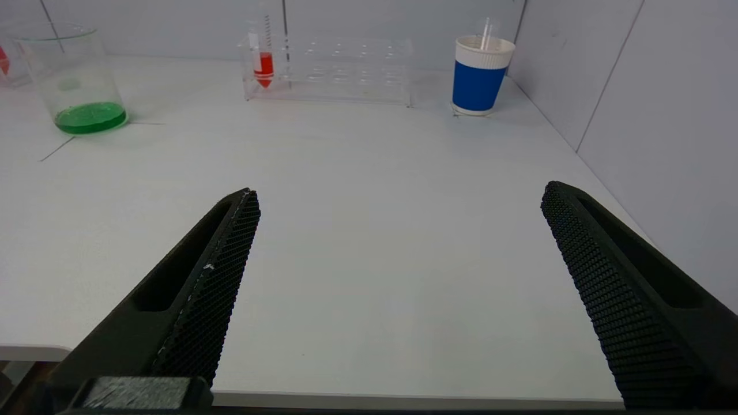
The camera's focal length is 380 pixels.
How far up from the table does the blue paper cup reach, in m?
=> 0.088
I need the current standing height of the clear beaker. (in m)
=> 0.102
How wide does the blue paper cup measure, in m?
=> 0.062
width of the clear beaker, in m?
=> 0.076
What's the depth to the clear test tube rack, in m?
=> 0.677
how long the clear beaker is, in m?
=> 0.147
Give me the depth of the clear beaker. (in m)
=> 0.382
